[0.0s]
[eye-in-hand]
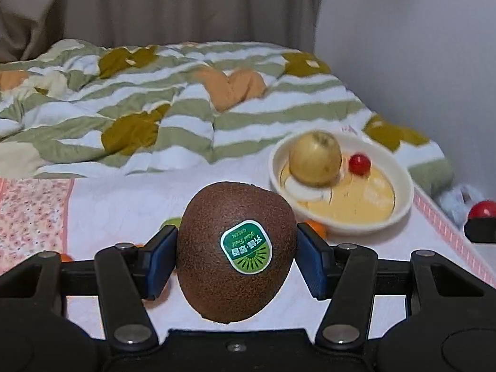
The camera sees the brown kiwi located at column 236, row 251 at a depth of 12.8 centimetres.
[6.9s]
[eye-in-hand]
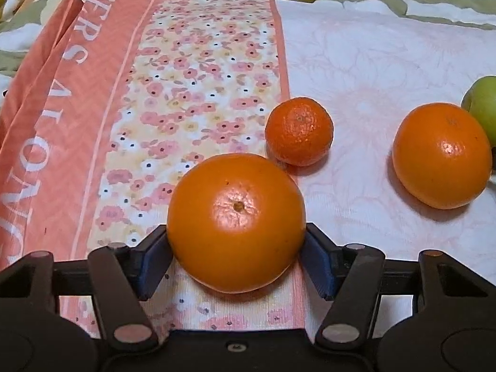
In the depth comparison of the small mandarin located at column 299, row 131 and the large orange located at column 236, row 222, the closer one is the large orange.
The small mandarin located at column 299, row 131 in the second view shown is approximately 3.6 centimetres in width.
